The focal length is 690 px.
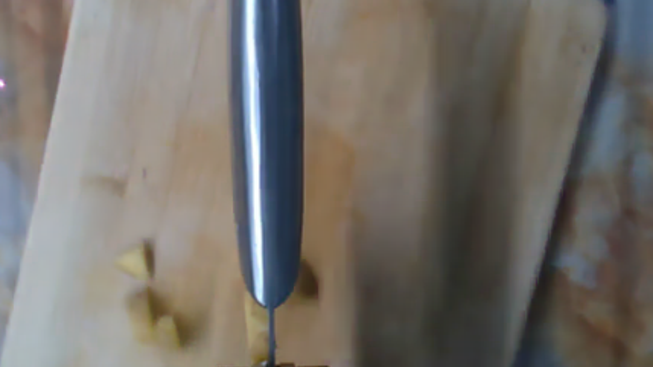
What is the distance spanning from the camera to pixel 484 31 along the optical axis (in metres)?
0.32

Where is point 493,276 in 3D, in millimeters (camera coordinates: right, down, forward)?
(79, 44, 329)

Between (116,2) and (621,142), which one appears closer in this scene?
(116,2)

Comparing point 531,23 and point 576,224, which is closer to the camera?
point 531,23

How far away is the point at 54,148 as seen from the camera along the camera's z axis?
30.8cm

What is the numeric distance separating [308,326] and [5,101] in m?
0.18

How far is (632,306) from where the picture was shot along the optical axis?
353mm

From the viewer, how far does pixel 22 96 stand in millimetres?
322

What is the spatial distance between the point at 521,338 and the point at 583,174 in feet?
0.28

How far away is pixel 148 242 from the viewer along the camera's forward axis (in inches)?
12.37

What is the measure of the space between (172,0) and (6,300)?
165 millimetres

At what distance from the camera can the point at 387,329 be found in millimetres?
327

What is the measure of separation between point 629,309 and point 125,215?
251 millimetres

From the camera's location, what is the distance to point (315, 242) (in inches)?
12.66

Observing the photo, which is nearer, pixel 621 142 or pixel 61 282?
pixel 61 282

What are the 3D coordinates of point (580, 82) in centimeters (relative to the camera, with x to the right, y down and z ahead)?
(11.7, -4.6, 32.6)

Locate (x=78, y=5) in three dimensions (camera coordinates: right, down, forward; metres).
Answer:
(-0.111, -0.080, 0.304)

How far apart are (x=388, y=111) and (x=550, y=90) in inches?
2.95

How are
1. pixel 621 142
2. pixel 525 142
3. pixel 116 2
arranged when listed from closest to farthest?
pixel 116 2, pixel 525 142, pixel 621 142

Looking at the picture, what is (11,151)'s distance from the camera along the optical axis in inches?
12.72

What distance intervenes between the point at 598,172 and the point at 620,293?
0.06 m

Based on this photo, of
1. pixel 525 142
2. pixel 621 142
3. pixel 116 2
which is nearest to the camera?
pixel 116 2

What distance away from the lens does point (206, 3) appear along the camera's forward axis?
1.015ft
